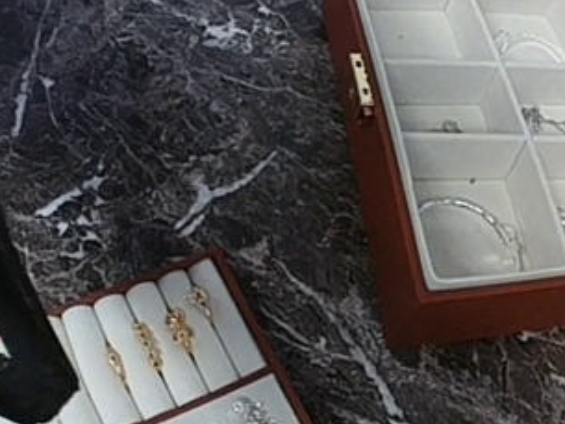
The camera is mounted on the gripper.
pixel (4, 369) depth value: 11.9 cm
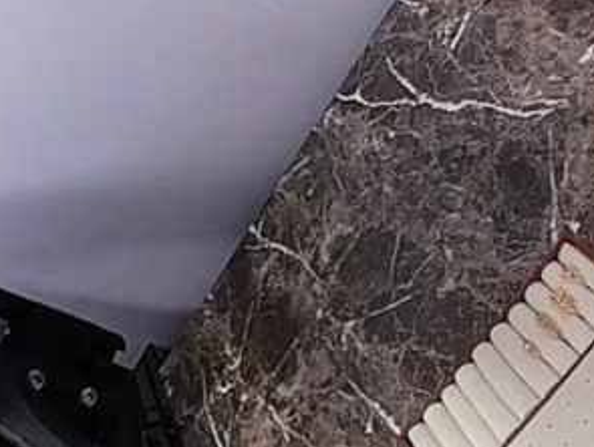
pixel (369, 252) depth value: 53.2 cm
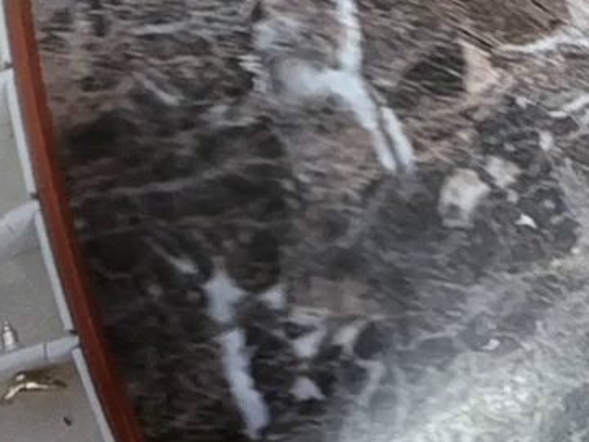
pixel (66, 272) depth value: 9.0 cm
